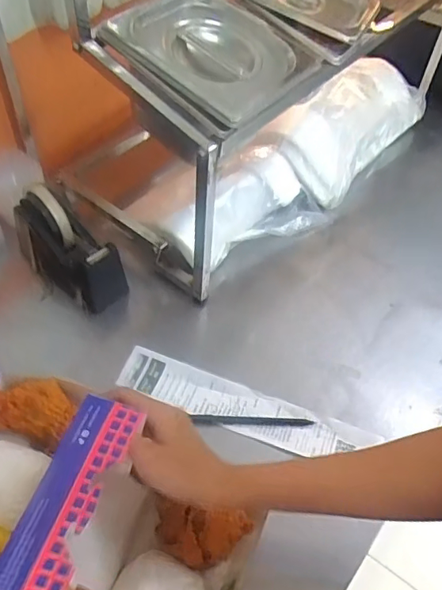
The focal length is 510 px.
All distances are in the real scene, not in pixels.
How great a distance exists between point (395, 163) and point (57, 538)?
2.487 feet

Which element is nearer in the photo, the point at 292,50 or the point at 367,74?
the point at 292,50

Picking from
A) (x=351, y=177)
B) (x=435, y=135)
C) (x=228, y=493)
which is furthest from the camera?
(x=435, y=135)

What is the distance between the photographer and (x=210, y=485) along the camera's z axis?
1.238 feet

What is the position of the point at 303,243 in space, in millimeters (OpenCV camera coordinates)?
(117, -71, 743)

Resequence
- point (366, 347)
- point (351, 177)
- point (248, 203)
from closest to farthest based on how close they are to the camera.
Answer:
point (366, 347)
point (248, 203)
point (351, 177)

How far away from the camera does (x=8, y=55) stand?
62.8 centimetres

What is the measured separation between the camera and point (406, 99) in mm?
854

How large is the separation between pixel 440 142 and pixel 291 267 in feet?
1.194

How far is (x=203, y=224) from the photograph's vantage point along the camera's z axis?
566mm

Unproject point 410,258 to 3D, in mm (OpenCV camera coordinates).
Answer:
(261, -48, 729)

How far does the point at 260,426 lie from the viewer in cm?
55.2

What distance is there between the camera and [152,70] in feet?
1.657

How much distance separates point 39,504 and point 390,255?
0.568m

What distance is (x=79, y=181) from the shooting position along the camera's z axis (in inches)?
27.51

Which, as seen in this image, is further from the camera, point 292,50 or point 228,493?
point 292,50

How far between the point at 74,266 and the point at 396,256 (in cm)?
43.6

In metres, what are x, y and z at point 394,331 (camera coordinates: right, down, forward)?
(0.215, 0.047, 0.644)

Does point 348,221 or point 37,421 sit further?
point 348,221

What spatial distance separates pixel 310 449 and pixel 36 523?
11.88 inches

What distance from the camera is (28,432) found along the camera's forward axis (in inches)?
19.34

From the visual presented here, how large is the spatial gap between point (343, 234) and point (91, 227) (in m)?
0.366

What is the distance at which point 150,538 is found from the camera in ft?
1.527
